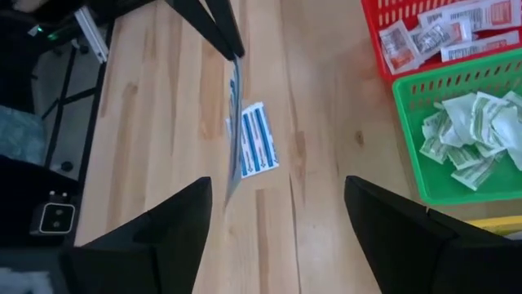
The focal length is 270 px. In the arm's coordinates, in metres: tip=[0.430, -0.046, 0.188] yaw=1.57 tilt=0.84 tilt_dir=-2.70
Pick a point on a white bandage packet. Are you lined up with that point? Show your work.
White bandage packet: pixel (452, 51)
Where the gripper would land if lowered straight down: (350, 226)
Error right in the picture ≈ 0.123 m
Error up in the picture ≈ 0.164 m
Picture right, in the arm's axes = (cos(yaw), sin(yaw)) = (cos(1.57), sin(1.57)) = (0.001, 1.000)
Picture up, in the arm's axes = (-sin(yaw), cos(yaw)) = (-1.000, 0.001)
Move = error right * picture right + error up * picture up = 0.123 * (0.001, 1.000) + 0.164 * (-1.000, 0.001) = (-0.164, 0.123) m
Target = tip + move = (0.430, -0.046) + (-0.164, 0.123) = (0.266, 0.077) m
Length of the move = sqrt((-0.164)^2 + 0.123^2) = 0.205 m
Lined up (within 0.02 m)? 0.205 >= 0.02, so no
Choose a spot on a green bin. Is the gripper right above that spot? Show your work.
Green bin: pixel (490, 74)
Where the gripper would land if lowered straight down: (350, 226)
Error right in the picture ≈ 0.138 m
Error up in the picture ≈ 0.119 m
Picture right, in the arm's axes = (cos(yaw), sin(yaw)) = (cos(1.57), sin(1.57)) = (0.001, 1.000)
Picture up, in the arm's axes = (-sin(yaw), cos(yaw)) = (-1.000, 0.001)
Move = error right * picture right + error up * picture up = 0.138 * (0.001, 1.000) + 0.119 * (-1.000, 0.001) = (-0.119, 0.138) m
Target = tip + move = (0.430, -0.046) + (-0.119, 0.138) = (0.311, 0.092) m
Length of the move = sqrt((-0.119)^2 + 0.138^2) = 0.182 m
Lined up (within 0.02 m)? 0.182 >= 0.02, so no
